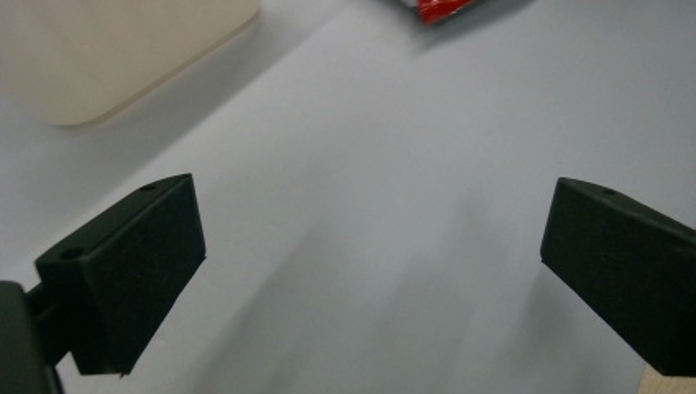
what is distance between pixel x=442, y=306 and pixel x=224, y=63
(Unit: millimetres) A rough figure will do. Leave out the unit.

161

Estimate how far from the lens pixel x=568, y=66 is. (Unit: millimetres) A rough figure will do. Leave out the unit.

177

Pixel x=360, y=263 or pixel x=247, y=138, farther from camera?

pixel x=247, y=138

Find which of pixel x=232, y=77 and pixel x=442, y=306 lies farther from the camera.

pixel x=232, y=77

Report the depth value at pixel x=224, y=63. (Unit: millimetres) A rough figure will do. Leave out the unit.

188

